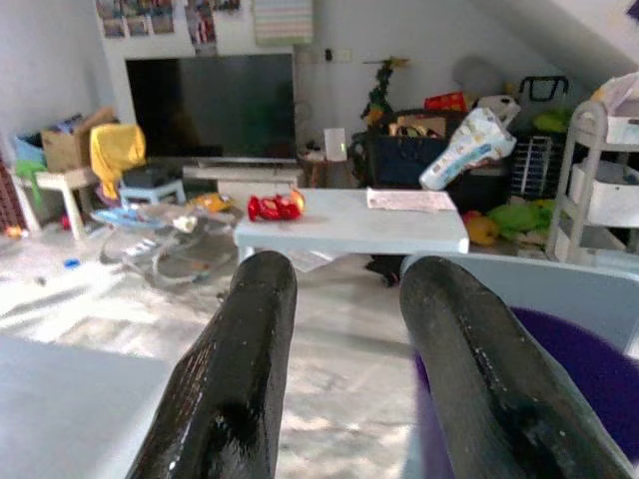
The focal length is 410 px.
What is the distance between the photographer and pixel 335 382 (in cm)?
124.9

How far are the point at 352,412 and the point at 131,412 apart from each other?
949mm

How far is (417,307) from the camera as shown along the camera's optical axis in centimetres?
9.2

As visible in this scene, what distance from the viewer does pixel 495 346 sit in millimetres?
65

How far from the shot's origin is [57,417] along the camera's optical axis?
294 mm

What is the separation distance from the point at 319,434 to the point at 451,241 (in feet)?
2.102

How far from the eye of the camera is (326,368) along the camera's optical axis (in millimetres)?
1308

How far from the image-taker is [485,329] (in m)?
0.068

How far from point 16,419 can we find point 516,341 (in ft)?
1.184

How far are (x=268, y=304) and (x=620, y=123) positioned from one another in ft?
5.890

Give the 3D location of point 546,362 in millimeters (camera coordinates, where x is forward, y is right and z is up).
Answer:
(63, 35, -19)

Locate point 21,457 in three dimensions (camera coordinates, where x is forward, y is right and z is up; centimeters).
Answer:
(27.6, -20.5, -14.7)

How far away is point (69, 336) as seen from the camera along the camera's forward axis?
147.1 cm

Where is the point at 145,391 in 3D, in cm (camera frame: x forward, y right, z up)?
(30.5, -13.4, -11.4)

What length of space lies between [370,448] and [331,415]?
5.66 inches

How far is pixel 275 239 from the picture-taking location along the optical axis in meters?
1.202

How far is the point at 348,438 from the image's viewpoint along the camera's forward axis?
107.4 centimetres

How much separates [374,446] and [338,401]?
172 millimetres
